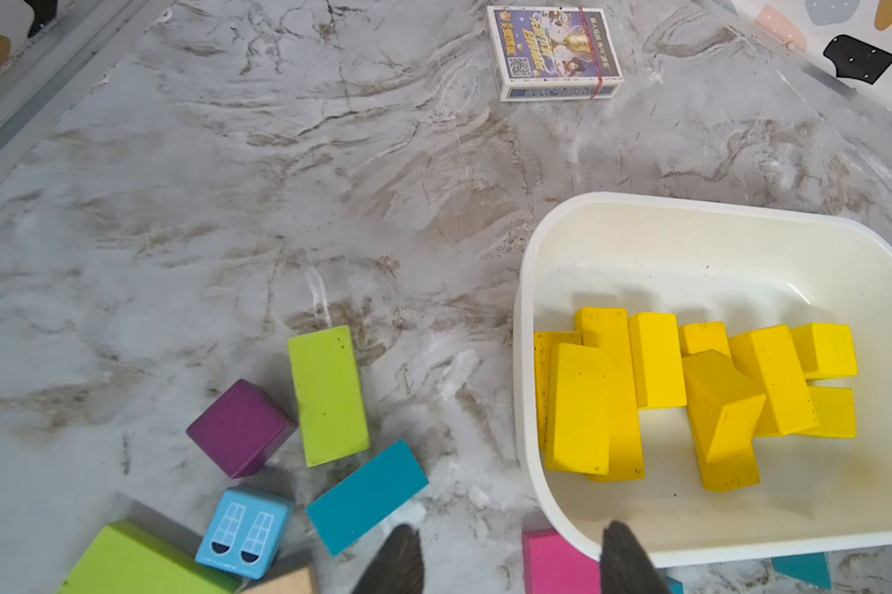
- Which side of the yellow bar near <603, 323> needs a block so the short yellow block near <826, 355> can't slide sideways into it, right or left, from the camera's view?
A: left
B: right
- B: right
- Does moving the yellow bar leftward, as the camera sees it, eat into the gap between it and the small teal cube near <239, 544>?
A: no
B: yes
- B: yes
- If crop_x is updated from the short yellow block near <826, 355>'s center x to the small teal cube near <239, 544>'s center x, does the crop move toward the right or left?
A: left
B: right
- A: left
